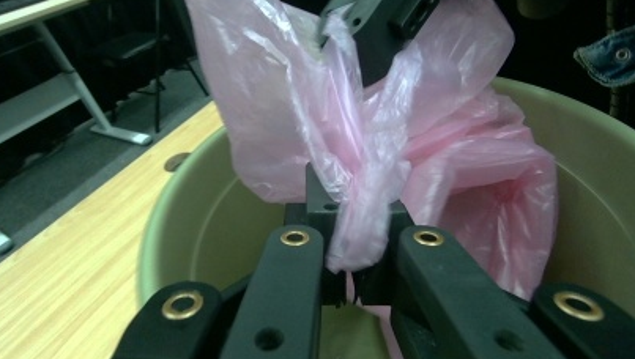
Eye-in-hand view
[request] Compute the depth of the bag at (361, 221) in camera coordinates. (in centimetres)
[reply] The depth is 8.6 centimetres.
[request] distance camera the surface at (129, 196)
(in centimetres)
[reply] It's 48.6 centimetres away.
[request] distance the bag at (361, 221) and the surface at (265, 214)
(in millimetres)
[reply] Roughly 142 millimetres in a straight line.
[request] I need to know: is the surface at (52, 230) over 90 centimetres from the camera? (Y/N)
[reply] N
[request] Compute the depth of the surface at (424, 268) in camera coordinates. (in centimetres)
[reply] Its depth is about 6.6 centimetres.
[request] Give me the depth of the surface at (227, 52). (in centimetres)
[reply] 10.7 centimetres from the camera.
